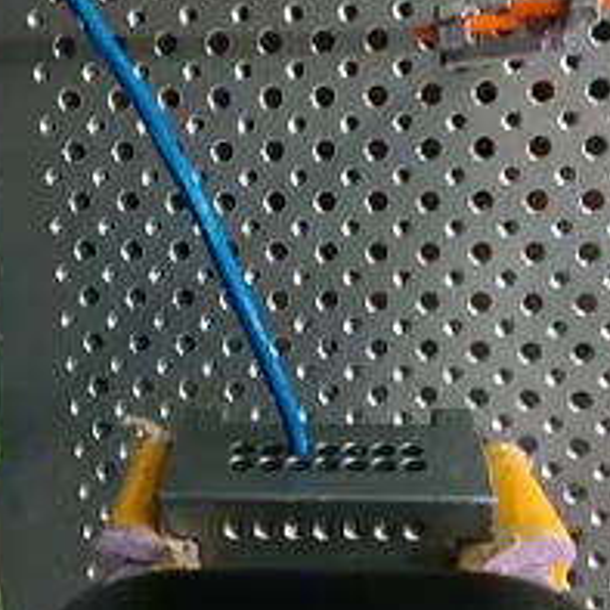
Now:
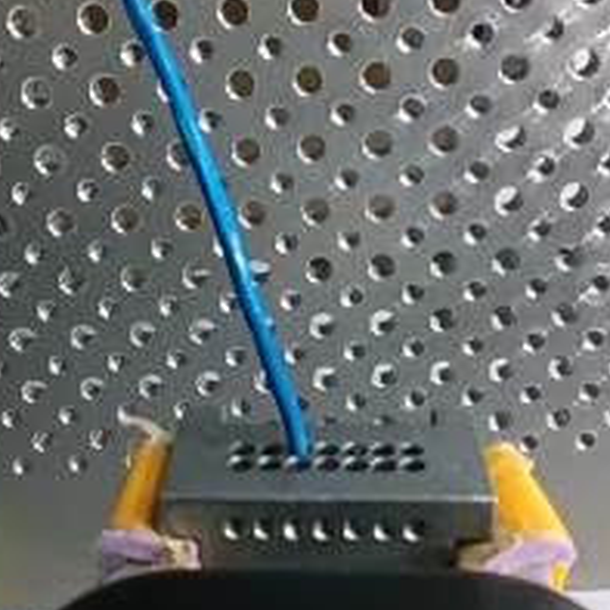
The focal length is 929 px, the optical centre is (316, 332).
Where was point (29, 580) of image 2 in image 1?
out of view
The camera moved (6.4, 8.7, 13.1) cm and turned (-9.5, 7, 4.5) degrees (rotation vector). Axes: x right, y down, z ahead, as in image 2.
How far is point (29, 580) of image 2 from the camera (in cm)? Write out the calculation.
In image 1: out of view, so can't triangulate
Estimated depth ≈ 35.7 cm
